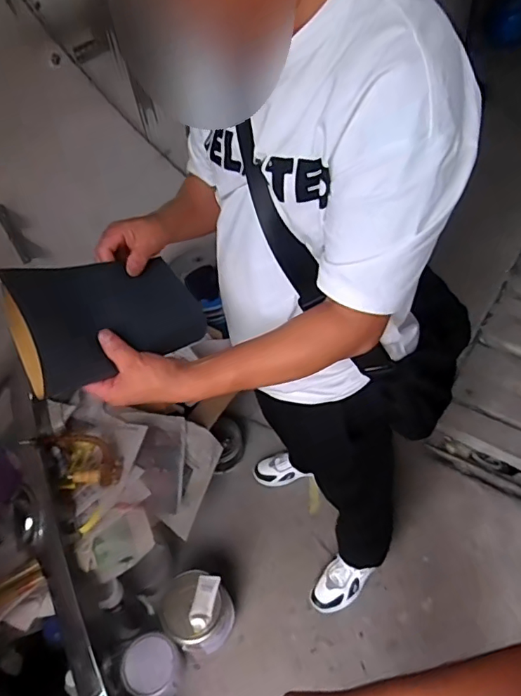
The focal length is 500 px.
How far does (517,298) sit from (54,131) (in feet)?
5.859

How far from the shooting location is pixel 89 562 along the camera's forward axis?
1088mm

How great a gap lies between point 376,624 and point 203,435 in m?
0.661

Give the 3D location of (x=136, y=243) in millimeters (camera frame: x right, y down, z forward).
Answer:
(-154, -130, 625)

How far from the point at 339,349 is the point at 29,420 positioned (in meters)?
0.891

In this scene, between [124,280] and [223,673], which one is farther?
[223,673]

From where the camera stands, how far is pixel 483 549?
139.8cm

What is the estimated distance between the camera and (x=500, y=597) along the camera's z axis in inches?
52.63

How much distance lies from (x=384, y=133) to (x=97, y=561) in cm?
102.7

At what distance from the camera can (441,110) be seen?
448 millimetres

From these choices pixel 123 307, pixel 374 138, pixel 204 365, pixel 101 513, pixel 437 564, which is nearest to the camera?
pixel 374 138

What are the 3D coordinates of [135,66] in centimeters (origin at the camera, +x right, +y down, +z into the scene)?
(-32.9, -73.9, 132.1)

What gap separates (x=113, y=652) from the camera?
4.263 feet

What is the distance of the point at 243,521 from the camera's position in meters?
1.496

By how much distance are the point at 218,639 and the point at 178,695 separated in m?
0.170

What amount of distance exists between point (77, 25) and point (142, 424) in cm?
98.9

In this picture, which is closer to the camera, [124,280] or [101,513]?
[124,280]

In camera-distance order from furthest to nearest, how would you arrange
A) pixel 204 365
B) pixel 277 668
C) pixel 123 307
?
pixel 277 668 > pixel 123 307 > pixel 204 365

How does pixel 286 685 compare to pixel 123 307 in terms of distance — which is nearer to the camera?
pixel 123 307

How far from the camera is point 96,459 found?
127.3 cm

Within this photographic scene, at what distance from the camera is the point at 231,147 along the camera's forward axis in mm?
631

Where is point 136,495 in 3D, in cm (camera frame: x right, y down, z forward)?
(-28.8, 34.3, 116.7)

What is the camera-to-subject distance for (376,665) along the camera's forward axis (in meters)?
1.251
